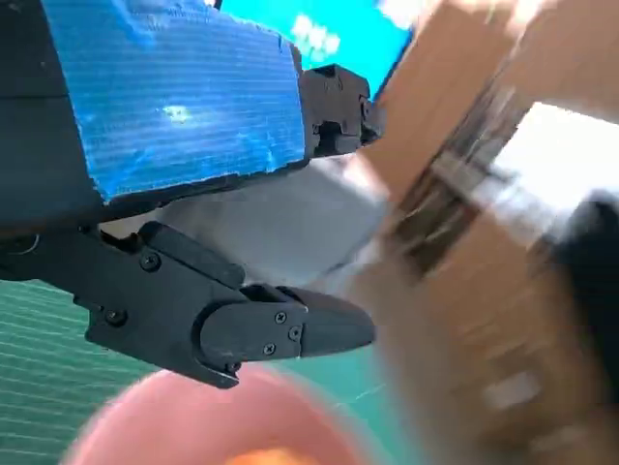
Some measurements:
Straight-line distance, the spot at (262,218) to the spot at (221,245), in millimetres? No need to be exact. about 176 mm
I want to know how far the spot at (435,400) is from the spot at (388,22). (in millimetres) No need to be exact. about 1692 mm
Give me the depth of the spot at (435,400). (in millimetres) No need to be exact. about 1884 mm
